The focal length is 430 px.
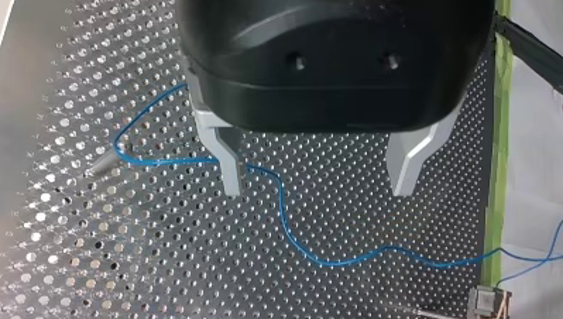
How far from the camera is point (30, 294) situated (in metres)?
0.422

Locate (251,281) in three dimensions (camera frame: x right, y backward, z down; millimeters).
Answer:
(-38, -545, 156)

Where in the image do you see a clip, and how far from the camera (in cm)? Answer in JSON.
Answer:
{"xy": [483, 302], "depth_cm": 69.5}

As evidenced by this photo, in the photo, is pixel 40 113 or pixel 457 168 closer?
pixel 40 113

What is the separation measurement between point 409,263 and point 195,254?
14.29 inches

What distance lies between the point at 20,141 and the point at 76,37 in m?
0.127

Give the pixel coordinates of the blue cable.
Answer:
(308,254)

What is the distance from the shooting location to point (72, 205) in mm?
450

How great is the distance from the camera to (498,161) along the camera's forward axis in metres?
0.841

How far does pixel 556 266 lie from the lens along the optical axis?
2.959ft

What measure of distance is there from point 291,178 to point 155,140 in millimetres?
190

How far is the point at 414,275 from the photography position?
2.270 feet

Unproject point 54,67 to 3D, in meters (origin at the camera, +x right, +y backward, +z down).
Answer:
(-0.238, -0.456, -0.097)

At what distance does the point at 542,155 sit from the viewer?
0.916m

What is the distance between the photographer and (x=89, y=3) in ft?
1.580

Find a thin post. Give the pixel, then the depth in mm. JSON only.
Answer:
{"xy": [105, 163], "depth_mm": 468}

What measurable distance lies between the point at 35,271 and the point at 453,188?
65.1 centimetres

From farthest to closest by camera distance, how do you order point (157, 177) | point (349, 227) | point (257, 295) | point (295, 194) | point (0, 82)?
point (349, 227), point (295, 194), point (257, 295), point (157, 177), point (0, 82)

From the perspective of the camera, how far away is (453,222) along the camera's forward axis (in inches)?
29.72

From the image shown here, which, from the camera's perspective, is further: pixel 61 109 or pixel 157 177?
pixel 157 177
